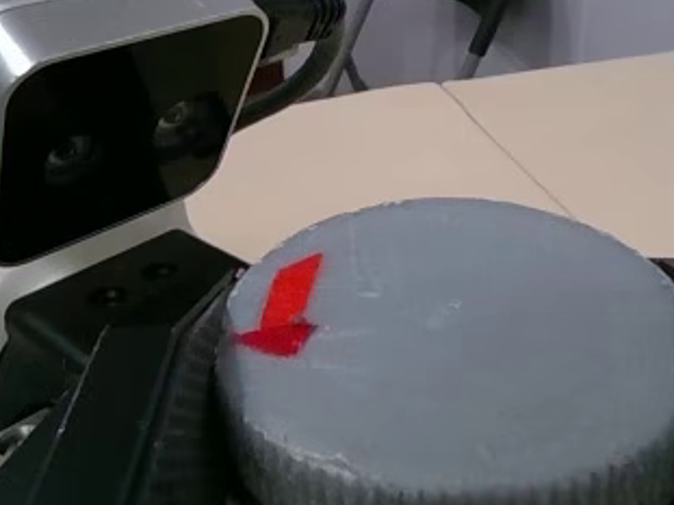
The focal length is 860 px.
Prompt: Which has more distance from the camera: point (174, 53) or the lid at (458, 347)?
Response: That's point (174, 53).

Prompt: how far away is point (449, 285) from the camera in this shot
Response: It's roughly 3.5 inches from the lens.

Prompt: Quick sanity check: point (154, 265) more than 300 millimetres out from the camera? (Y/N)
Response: N.

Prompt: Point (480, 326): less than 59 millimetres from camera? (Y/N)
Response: N.

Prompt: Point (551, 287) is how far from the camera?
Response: Approximately 3.5 inches.

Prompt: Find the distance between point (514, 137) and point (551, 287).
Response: Best guess: 19.5 inches.

